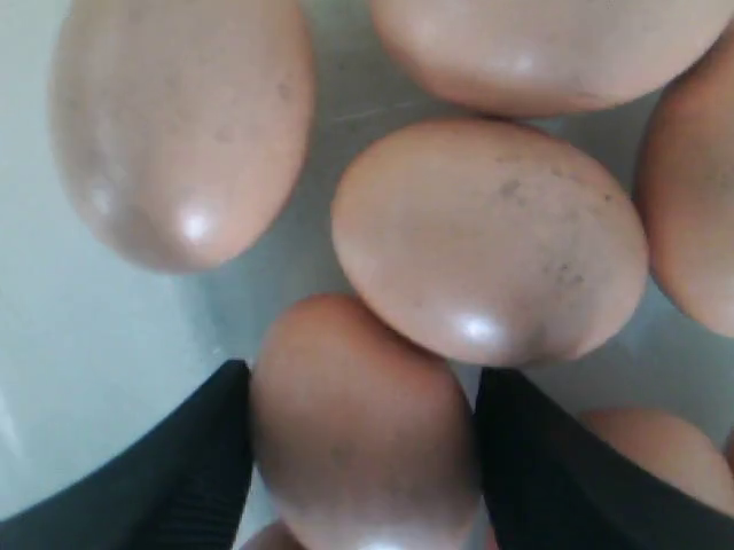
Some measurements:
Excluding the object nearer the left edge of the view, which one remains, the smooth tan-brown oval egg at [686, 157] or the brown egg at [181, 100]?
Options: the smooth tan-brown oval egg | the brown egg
the smooth tan-brown oval egg
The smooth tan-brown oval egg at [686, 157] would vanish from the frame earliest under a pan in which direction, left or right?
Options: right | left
left
